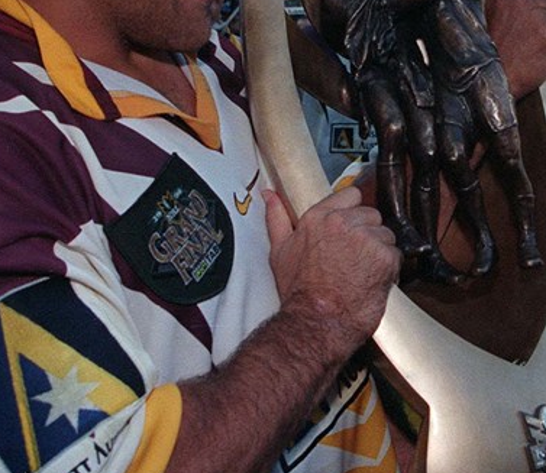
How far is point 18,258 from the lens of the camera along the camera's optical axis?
120cm

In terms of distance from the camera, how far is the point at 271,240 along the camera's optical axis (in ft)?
5.08

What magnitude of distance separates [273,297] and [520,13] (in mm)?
739

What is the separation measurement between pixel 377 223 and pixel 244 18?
1.49 feet

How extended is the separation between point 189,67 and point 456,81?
51 cm

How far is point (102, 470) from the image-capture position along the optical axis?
1155 mm

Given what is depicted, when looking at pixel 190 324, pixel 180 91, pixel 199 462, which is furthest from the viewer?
pixel 180 91

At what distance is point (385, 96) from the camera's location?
1659mm

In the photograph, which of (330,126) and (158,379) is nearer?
(158,379)

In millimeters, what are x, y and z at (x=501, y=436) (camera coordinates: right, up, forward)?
(341, -297, 1409)

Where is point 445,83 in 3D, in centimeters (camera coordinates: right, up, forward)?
(31, 28, 167)

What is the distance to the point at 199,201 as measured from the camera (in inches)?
58.9

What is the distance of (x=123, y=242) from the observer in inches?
54.1

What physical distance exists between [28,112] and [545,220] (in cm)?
92

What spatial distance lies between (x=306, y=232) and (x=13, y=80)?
485 millimetres

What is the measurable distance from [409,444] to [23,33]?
92cm

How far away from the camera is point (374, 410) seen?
1736mm

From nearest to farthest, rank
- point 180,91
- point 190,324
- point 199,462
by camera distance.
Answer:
point 199,462 → point 190,324 → point 180,91

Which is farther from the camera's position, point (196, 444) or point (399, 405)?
point (399, 405)

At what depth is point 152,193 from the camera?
1444 millimetres

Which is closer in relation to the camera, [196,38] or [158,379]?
[158,379]

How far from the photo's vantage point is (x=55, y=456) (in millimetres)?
1150

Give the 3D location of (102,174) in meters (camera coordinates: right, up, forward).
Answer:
(-0.25, 0.09, 1.40)
